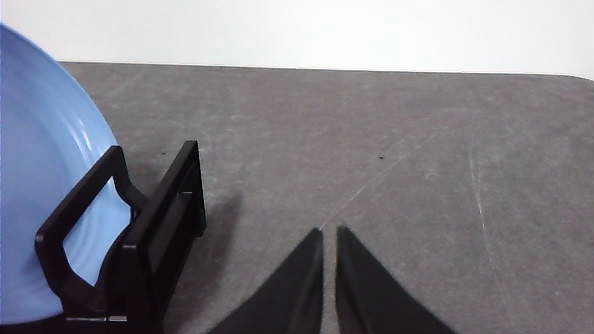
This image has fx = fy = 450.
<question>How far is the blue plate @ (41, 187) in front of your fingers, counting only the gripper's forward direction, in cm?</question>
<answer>Approx. 17.1 cm.</answer>
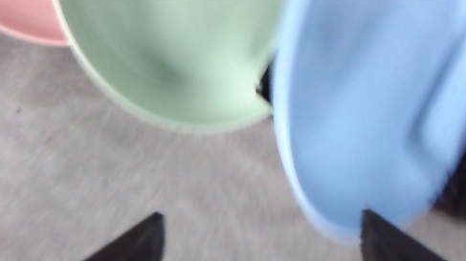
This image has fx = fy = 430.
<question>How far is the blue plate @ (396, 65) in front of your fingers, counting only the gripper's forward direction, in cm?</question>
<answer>Approx. 15.0 cm.</answer>
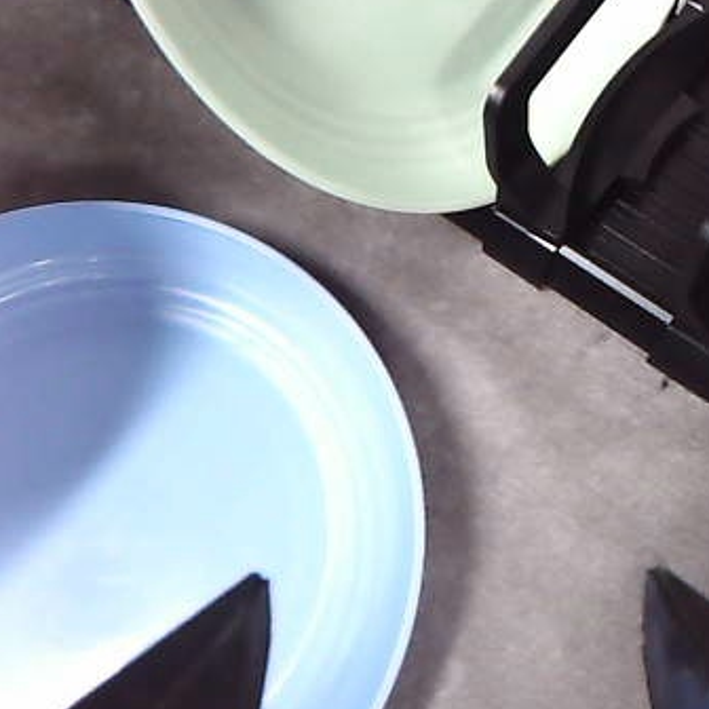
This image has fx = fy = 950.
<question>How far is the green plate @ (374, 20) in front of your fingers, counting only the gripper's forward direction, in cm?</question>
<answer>Approx. 18.6 cm.</answer>
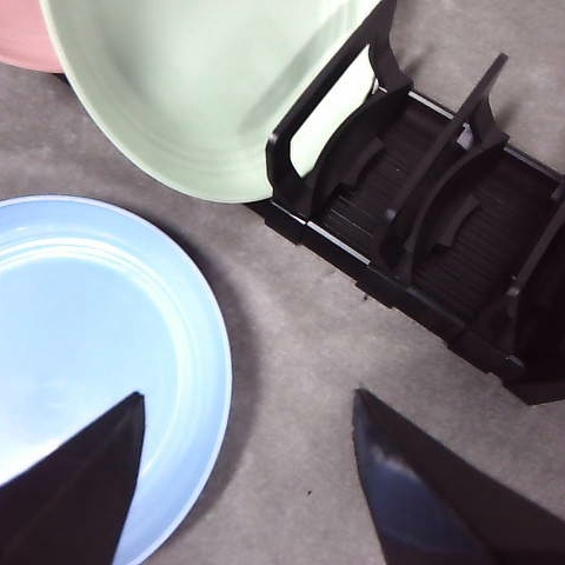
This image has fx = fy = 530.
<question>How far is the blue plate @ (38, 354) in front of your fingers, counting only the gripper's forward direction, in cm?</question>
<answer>Approx. 14.6 cm.</answer>
